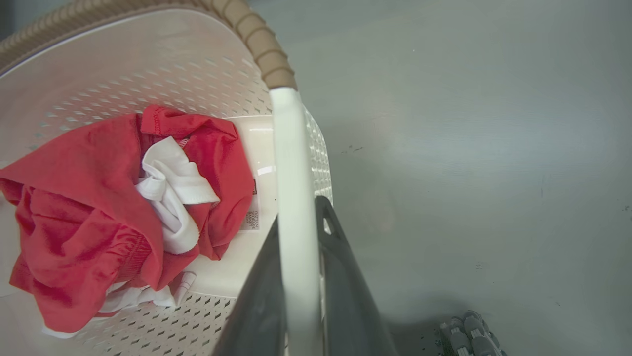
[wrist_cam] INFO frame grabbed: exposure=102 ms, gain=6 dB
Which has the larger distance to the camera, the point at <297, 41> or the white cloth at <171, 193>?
The point at <297, 41>.

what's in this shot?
A wrist-camera view looking down at a white perforated basket with crumpled red and white fabric in it, on a plain grey surface.

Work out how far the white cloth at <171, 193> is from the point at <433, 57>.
That's roughly 35.3 centimeters.

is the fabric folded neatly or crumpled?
crumpled

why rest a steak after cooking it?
Resting lets the juices settle so less runs out when you cut it.

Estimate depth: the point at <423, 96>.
33.4 centimeters.

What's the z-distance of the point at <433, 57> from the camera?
Around 32.3 centimeters.

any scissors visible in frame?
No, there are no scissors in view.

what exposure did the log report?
The log reported an exposure of 102 ms.

